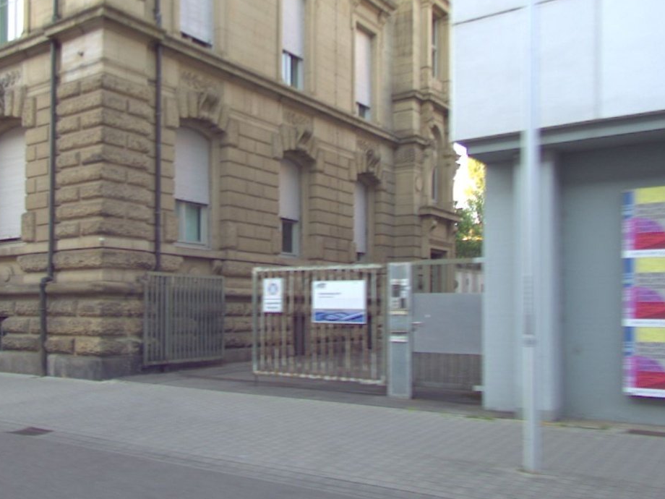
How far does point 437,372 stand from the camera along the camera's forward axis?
11.4m

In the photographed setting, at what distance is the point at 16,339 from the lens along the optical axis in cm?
1519

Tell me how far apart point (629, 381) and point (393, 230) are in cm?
1669

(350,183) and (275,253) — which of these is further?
(350,183)

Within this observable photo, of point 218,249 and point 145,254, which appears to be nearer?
point 145,254

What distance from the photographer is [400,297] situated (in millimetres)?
11907

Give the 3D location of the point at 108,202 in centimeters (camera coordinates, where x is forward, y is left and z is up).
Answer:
(1417, 450, 96)

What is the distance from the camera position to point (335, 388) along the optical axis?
13.1 m

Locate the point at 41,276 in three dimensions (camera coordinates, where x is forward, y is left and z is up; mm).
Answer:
(15085, 6380, -543)

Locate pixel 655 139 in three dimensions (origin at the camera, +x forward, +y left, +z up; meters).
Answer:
(10.11, -3.90, 1.30)

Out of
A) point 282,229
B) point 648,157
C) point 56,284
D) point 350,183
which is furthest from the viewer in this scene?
point 350,183

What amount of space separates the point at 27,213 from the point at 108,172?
130 inches

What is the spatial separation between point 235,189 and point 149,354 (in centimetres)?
529

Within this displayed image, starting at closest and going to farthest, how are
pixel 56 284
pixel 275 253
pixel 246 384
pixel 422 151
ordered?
pixel 246 384
pixel 56 284
pixel 275 253
pixel 422 151

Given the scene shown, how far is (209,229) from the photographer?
1808 centimetres

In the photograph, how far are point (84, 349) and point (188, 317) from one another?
303 centimetres

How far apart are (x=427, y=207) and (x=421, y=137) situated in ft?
7.81

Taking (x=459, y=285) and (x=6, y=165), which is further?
(x=6, y=165)

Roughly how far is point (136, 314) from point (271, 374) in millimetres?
3214

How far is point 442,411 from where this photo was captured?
10693mm

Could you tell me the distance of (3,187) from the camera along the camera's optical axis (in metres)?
16.8

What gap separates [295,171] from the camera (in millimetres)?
21979

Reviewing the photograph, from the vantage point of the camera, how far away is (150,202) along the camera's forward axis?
609 inches
